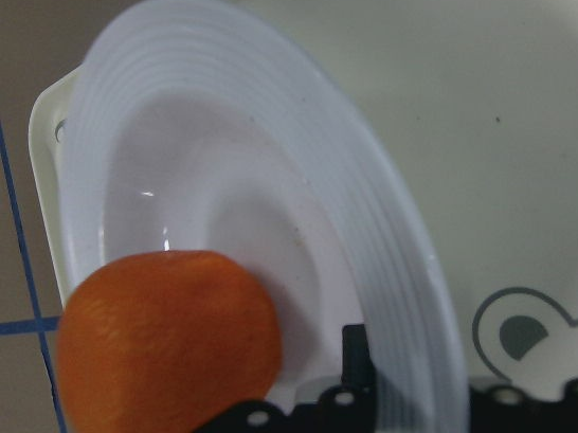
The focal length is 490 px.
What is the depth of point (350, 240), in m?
0.125
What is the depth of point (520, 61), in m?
0.162
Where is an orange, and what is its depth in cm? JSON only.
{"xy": [167, 337], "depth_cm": 14.6}
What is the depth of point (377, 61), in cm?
19.0
